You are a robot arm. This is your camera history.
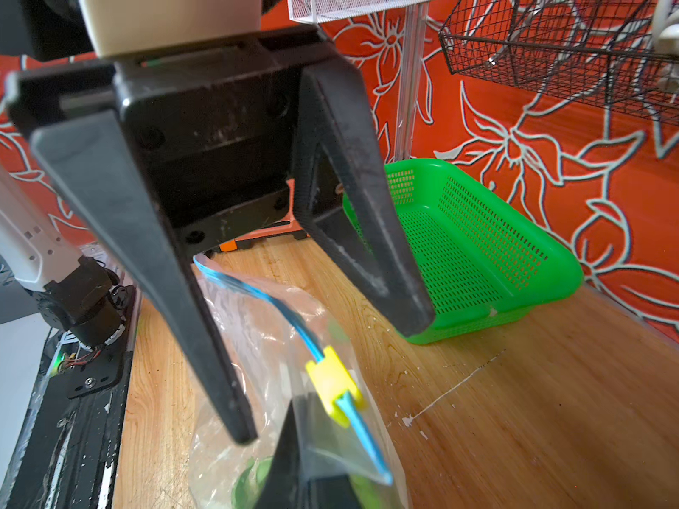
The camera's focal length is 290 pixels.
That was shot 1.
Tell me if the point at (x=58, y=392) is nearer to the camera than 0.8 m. Yes.
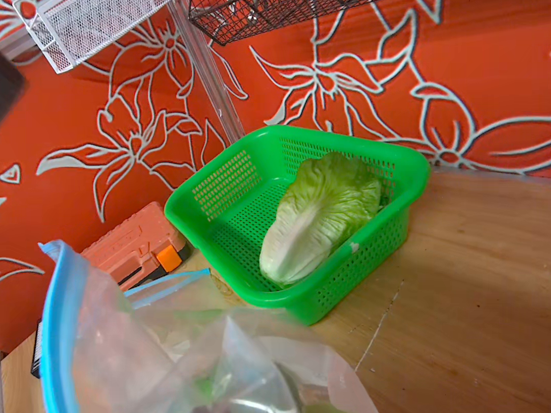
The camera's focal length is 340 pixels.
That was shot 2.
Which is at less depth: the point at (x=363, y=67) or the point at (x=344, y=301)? point at (x=344, y=301)
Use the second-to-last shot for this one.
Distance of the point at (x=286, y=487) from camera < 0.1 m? Yes.
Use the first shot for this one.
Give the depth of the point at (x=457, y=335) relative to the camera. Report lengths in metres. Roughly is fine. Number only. 0.44
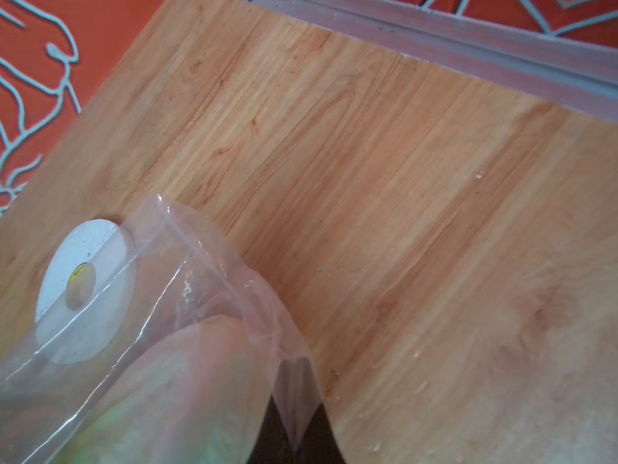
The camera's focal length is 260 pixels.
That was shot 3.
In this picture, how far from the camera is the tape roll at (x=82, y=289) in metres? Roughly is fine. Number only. 0.23
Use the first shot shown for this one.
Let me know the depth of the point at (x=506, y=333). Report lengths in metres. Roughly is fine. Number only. 0.45
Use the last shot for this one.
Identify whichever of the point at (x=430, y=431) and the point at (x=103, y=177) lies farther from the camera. point at (x=103, y=177)
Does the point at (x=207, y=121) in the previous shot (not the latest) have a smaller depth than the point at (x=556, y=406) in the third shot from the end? No.
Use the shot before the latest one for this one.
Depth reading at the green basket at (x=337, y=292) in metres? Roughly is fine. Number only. 0.42
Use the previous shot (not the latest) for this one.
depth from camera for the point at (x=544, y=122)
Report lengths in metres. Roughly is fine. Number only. 0.48
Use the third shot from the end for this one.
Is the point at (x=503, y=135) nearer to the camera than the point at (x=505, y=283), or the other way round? point at (x=505, y=283)
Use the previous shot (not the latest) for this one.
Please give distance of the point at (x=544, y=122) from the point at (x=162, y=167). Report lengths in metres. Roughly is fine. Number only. 0.69
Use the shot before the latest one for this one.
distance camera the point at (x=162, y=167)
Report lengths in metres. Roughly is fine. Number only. 0.82
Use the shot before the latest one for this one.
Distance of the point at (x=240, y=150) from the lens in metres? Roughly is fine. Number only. 0.68
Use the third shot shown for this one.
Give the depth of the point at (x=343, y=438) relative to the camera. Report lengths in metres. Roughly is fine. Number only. 0.14
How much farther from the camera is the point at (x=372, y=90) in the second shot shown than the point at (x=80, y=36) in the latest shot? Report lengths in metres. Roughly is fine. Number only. 0.28
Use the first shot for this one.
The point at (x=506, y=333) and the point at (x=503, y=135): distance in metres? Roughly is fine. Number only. 0.37
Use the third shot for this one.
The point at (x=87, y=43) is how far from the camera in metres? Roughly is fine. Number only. 0.34
